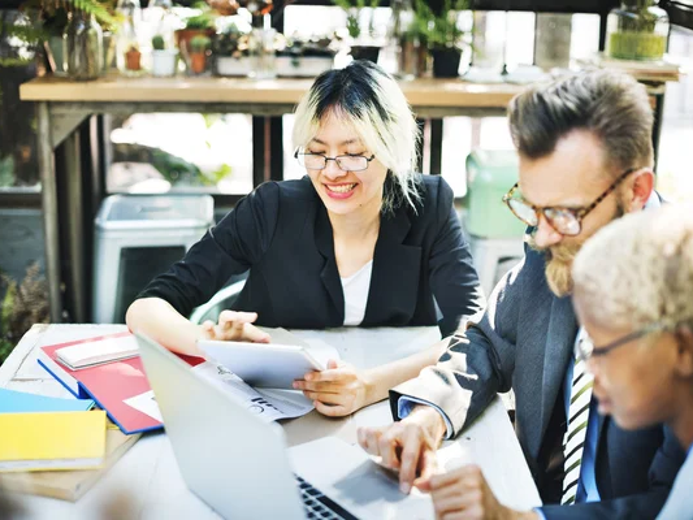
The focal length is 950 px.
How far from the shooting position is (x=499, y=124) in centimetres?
409

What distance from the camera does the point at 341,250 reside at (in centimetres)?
227

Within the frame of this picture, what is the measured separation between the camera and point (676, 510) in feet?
3.58

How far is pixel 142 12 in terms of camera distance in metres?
3.74

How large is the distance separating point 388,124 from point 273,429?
127cm

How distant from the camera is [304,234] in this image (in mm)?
2256

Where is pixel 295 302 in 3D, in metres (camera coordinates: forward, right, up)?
(2.25, -0.12, -0.10)

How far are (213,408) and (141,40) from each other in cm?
269

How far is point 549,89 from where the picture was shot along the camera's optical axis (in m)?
1.49

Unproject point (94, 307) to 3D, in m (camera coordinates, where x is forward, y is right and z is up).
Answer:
(3.67, -0.97, -0.18)

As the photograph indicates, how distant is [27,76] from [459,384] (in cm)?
281

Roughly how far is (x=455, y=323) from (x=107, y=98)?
1718 millimetres

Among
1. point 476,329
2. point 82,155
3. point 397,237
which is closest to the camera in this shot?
point 476,329

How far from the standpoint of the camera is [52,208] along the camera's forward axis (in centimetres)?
338

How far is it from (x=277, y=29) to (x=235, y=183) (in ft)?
2.22

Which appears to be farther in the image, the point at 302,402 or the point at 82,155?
the point at 82,155

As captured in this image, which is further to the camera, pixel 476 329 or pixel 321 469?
pixel 476 329

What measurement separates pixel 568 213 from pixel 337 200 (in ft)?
2.64

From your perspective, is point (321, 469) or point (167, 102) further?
point (167, 102)

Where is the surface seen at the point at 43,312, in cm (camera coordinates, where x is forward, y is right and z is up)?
(372, -118, -21)

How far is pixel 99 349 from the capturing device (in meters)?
1.85

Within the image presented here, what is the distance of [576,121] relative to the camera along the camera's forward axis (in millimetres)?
1443

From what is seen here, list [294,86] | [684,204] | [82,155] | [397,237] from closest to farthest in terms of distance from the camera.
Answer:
1. [684,204]
2. [397,237]
3. [294,86]
4. [82,155]
